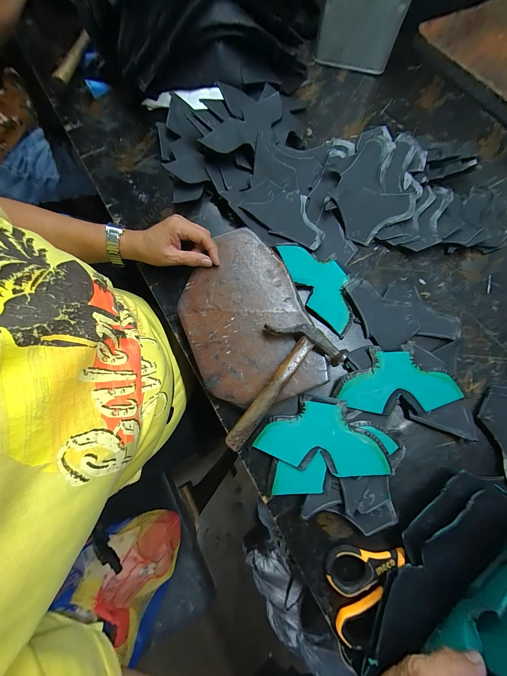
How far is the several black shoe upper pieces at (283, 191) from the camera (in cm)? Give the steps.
Edge pixels: (326, 145), (306, 248)
Actual size ≈ 17.6 cm
Size in pixels = sqrt((326 - 306)^2 + (248 - 145)^2) = 105 px
Focal length ≈ 240 px
Distance = focal length * actual size / size in pixels = 240 * 17.6 / 105 = 40.2 cm
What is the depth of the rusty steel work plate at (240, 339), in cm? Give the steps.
Edge pixels: (217, 236), (279, 400)
Actual size ≈ 25.9 cm
Size in pixels = sqrt((279 - 217)^2 + (400 - 236)^2) = 175 px
Distance = focal length * actual size / size in pixels = 240 * 25.9 / 175 = 35.5 cm
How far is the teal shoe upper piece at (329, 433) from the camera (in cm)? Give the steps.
Edge pixels: (253, 441), (389, 470)
Actual size ≈ 18.1 cm
Size in pixels = sqrt((389 - 253)^2 + (470 - 441)^2) = 139 px
Distance = focal length * actual size / size in pixels = 240 * 18.1 / 139 = 31.3 cm
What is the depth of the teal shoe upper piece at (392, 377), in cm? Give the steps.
Edge pixels: (343, 383), (463, 396)
Actual size ≈ 16.5 cm
Size in pixels = sqrt((463 - 343)^2 + (396 - 383)^2) = 121 px
Distance = focal length * actual size / size in pixels = 240 * 16.5 / 121 = 32.7 cm
